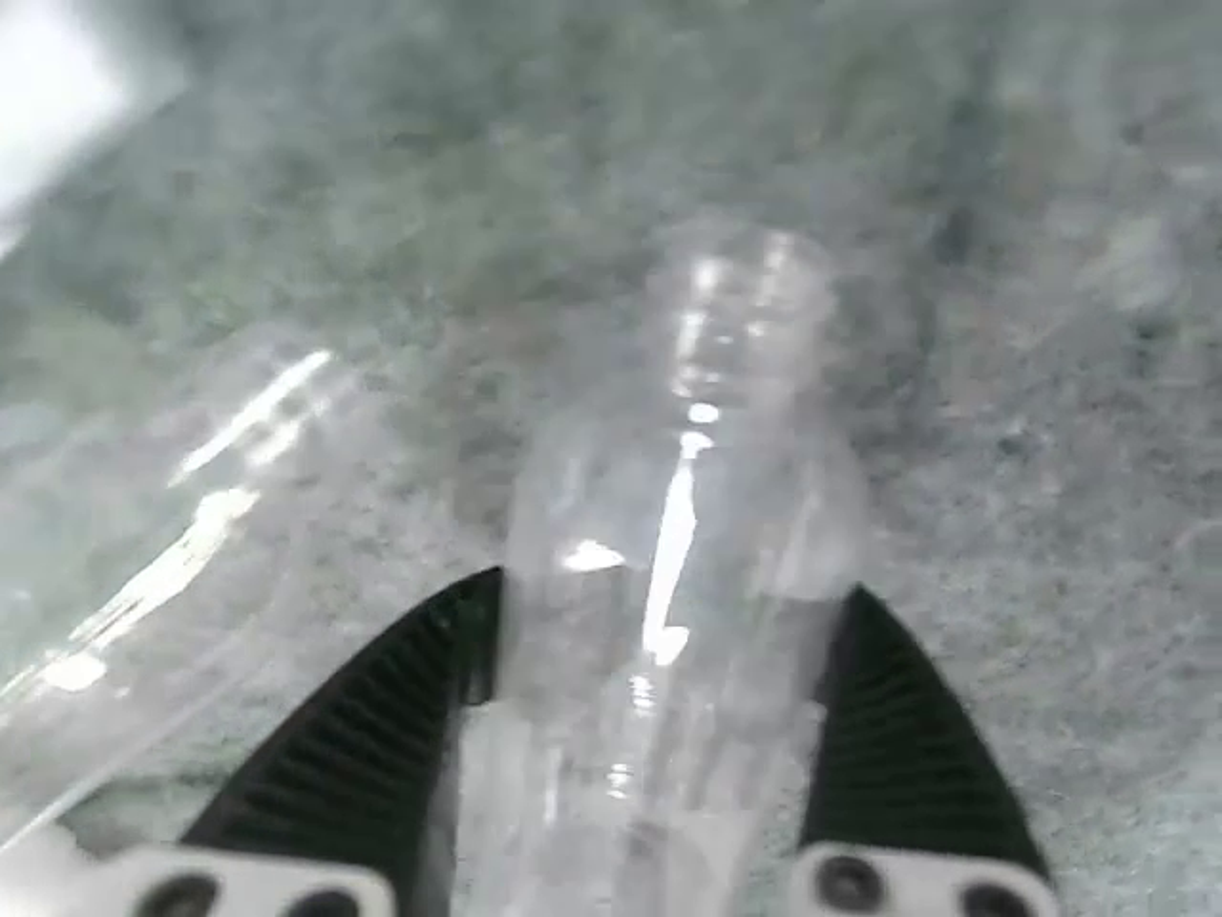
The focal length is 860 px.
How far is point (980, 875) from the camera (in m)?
0.08
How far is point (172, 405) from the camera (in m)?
0.12
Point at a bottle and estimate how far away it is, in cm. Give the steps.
Pixel: (690, 524)
Edge pixels: (506, 557), (846, 592)
Size in pixels = sqrt((846 - 506)^2 + (592 - 557)^2) = 342 px
True size ≈ 5.0 cm
Distance = focal length * true size / size in pixels = 860 * 5.0 / 342 = 12.6 cm
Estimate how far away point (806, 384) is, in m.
0.11
